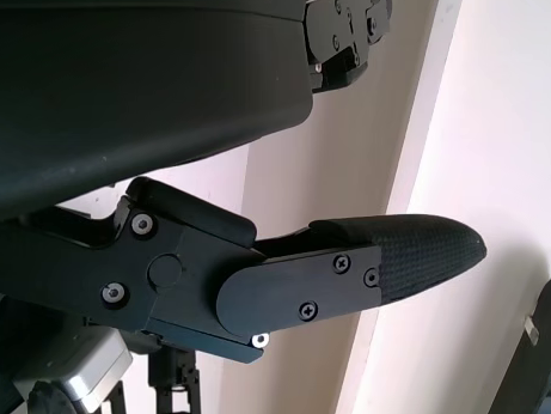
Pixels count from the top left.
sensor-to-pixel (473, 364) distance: 646 mm.
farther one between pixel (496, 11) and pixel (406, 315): Pixel (406, 315).
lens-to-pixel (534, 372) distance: 571 mm.
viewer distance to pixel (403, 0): 504 mm.
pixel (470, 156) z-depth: 555 mm.
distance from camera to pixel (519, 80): 523 mm.
